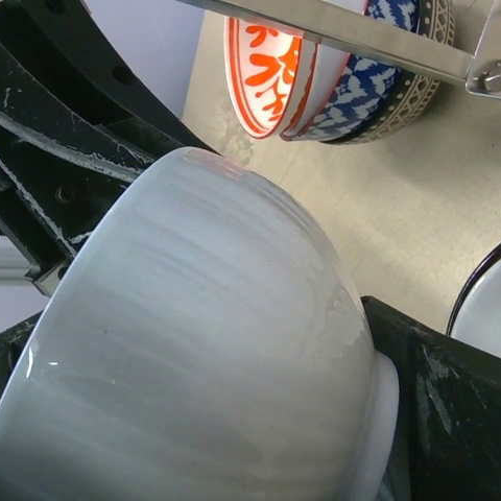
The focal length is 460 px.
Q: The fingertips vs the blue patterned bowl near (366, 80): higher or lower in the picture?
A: The fingertips are lower in the picture.
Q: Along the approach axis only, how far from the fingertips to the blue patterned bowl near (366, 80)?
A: Estimated 12.4 cm.
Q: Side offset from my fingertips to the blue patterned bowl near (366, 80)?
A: About 7.2 cm to the right.
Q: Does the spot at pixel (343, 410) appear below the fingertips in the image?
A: Yes.
